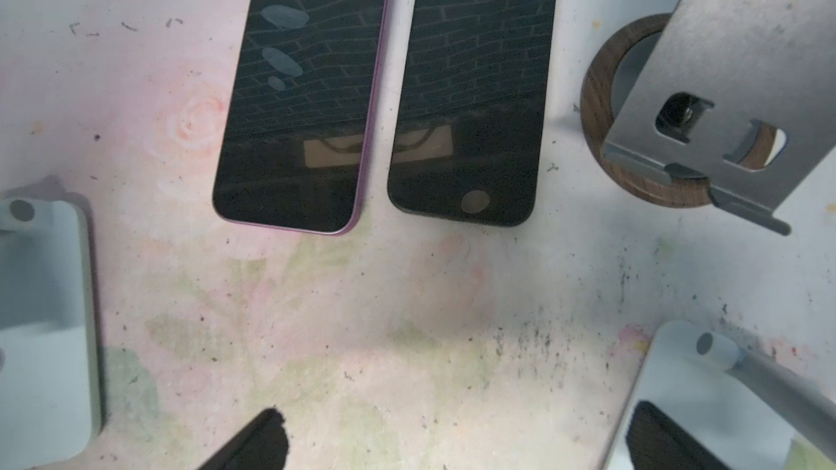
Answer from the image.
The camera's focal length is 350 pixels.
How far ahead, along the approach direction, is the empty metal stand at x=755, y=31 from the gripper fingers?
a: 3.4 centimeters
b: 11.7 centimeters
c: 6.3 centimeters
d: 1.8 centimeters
c

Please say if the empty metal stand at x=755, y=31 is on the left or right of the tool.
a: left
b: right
b

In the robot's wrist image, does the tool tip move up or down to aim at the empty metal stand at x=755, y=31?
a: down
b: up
b

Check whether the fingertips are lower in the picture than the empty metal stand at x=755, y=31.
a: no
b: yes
b

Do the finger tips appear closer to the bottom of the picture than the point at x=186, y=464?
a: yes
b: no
b

